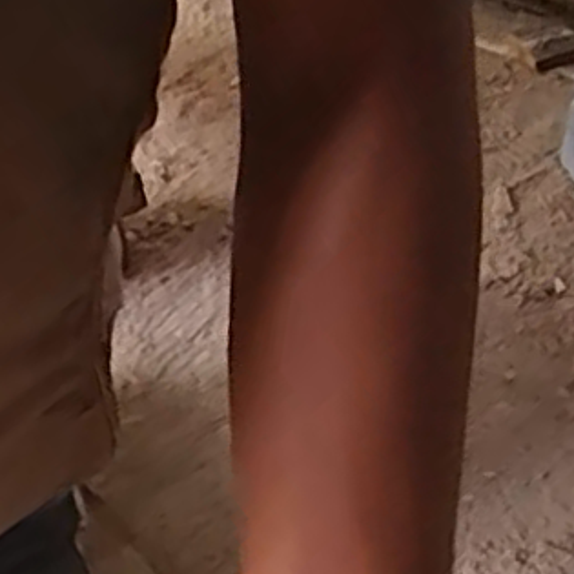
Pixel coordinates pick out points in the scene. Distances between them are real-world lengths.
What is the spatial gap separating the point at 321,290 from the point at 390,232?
2.4 cm

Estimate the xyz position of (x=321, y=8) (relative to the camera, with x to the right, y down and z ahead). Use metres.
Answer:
(0.008, -0.067, 0.249)

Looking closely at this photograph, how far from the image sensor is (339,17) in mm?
250

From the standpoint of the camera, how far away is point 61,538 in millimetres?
492

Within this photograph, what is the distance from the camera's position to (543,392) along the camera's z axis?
22.12 inches

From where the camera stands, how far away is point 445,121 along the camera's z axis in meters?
0.27

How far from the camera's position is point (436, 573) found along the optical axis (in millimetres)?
297

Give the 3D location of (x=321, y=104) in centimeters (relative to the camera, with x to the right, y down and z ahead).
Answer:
(0.9, -4.5, 25.6)

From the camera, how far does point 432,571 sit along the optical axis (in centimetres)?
29.6

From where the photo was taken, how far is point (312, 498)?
282 mm

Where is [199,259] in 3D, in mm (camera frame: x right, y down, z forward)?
(-54, -18, 677)

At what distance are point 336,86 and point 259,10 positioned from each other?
0.103 ft

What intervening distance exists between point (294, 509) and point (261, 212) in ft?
0.27

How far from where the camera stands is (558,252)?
631mm

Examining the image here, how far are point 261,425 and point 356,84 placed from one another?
0.10 meters

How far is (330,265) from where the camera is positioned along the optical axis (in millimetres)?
272
